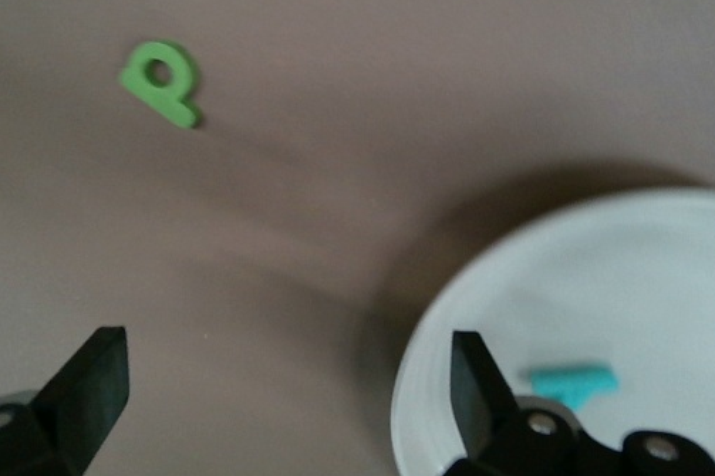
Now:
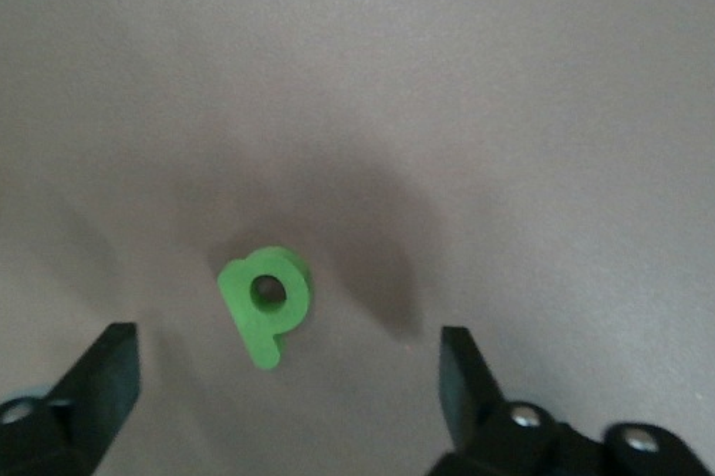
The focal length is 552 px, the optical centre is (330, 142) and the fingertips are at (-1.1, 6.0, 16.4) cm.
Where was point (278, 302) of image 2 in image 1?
[170, 77]
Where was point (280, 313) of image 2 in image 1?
[175, 83]
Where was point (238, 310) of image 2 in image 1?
[145, 95]
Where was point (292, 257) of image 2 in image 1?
[162, 41]
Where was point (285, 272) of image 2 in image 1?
[162, 52]
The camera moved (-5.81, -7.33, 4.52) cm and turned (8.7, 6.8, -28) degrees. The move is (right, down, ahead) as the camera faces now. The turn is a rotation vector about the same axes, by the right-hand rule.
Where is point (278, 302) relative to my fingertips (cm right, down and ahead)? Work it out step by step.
Same point in image 1: (170, 77)
Lens distortion: small
With the camera's turn undone = (170, 77) rotated by (-8.7, -6.8, 28) degrees = (133, 72)
Disparity in y = 72 - 302 = -230 px
Pixels from centre = 72 - 142 = -70 px
Depth = (focal length * move down - pixels from centre * move ahead) / disparity = (552 * (-7.33) - (-70) * 4.52) / (-230) = (-4046.16 - (-316.4)) / (-230) = -3729.76 / (-230) = 16.2 cm
Right of the camera = (x - centre x) * depth / focal length = (278 - 330) * 16.2 / 552 = -1.5 cm
Down from the camera = (y - centre y) * depth / focal length = (302 - 142) * 16.2 / 552 = 4.7 cm
Offset = (right, down, depth) - fingertips = (-1.5, 4.7, 16.2) - (-1.1, 6.0, 16.4) = (-0.4, -1.3, -0.2) cm
If I closed now, would that point be between the fingertips? maybe
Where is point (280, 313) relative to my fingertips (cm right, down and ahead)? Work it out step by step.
Same point in image 1: (175, 83)
Lens distortion: small
With the camera's turn undone = (175, 83) rotated by (-8.7, -6.8, 28) degrees = (134, 80)
Disparity in y = 80 - 313 = -233 px
Pixels from centre = 80 - 142 = -62 px
Depth = (focal length * move down - pixels from centre * move ahead) / disparity = (552 * (-7.33) - (-62) * 4.52) / (-233) = (-4046.16 - (-280.24)) / (-233) = -3765.92 / (-233) = 16.2 cm
Right of the camera = (x - centre x) * depth / focal length = (280 - 330) * 16.2 / 552 = -1.5 cm
Down from the camera = (y - centre y) * depth / focal length = (313 - 142) * 16.2 / 552 = 5.0 cm
Offset = (right, down, depth) - fingertips = (-1.5, 5.0, 16.2) - (-1.1, 6.0, 16.4) = (-0.4, -1.0, -0.2) cm
If I closed now, would that point be between the fingertips? yes
